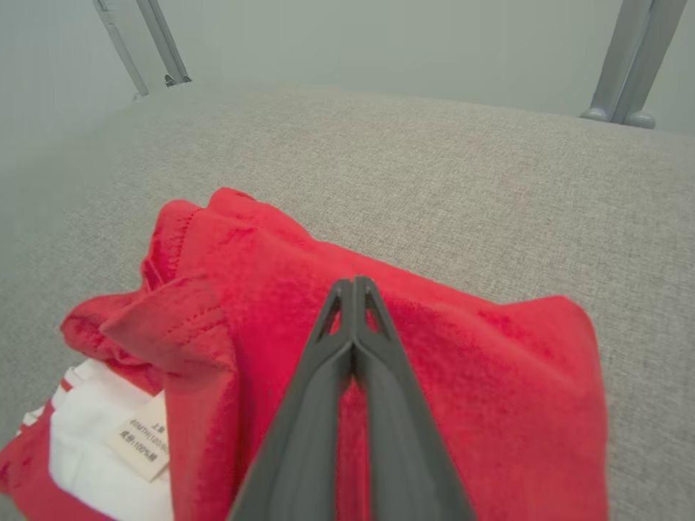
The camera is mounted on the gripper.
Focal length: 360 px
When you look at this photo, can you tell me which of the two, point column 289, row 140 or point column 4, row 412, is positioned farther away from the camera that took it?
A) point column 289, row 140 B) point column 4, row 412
A) point column 289, row 140
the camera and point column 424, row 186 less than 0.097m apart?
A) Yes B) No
B) No
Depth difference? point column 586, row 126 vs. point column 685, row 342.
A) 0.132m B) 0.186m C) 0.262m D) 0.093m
A) 0.132m
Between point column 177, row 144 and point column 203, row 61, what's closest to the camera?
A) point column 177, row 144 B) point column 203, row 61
A) point column 177, row 144
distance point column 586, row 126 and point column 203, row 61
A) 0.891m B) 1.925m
A) 0.891m
